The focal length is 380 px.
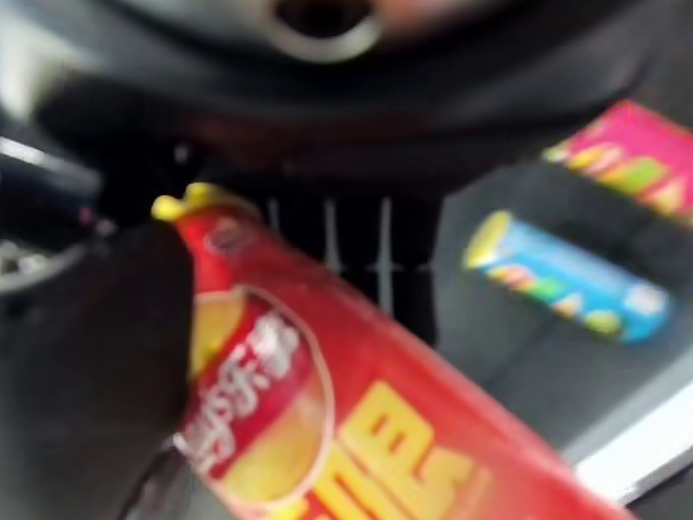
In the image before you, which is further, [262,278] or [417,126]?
[262,278]

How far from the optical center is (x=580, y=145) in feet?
1.00

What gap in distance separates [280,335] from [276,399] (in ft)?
0.04

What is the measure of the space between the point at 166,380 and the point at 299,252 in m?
0.04

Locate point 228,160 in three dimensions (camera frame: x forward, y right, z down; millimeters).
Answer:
(67, -20, -17)

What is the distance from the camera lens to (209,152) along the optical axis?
6.4 centimetres

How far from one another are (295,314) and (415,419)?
33 mm

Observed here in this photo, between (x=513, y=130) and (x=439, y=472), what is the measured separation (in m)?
0.06

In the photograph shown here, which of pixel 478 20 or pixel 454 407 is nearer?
pixel 478 20

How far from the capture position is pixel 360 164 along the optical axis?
0.218 ft

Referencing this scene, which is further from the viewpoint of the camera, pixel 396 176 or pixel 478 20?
pixel 396 176

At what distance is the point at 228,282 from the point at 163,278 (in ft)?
0.06

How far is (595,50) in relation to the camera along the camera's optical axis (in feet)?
0.17

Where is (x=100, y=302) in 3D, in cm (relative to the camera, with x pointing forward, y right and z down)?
(6.0, -3.9, 0.7)

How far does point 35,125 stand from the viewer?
0.188 feet

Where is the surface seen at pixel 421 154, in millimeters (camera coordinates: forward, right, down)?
(63, 12, -17)

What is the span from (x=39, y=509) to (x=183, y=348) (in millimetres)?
34

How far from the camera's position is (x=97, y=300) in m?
0.06

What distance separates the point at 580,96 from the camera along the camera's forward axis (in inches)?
2.20

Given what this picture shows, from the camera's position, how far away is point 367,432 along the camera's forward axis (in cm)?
7.6

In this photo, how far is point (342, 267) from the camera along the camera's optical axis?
0.375 ft
